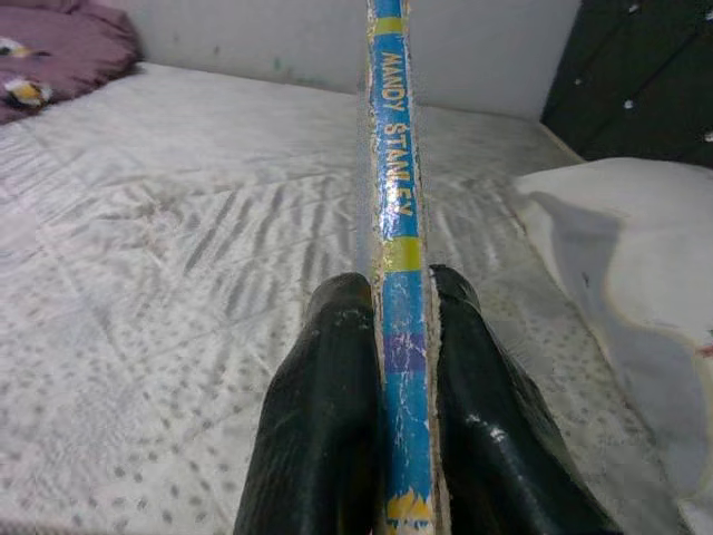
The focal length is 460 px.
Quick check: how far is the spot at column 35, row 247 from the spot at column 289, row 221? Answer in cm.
31 cm.
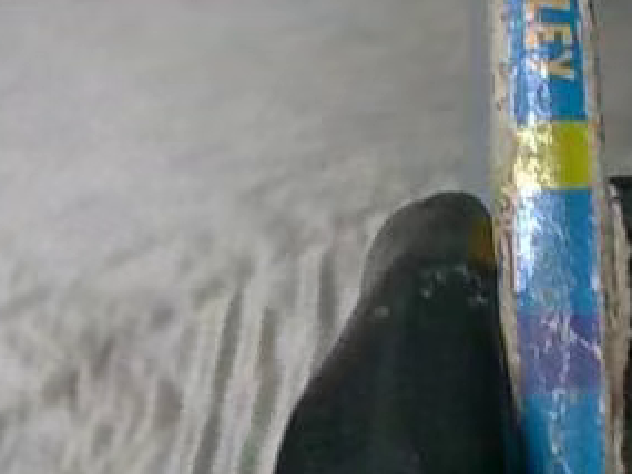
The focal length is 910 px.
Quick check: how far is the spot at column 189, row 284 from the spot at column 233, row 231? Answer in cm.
7 cm.
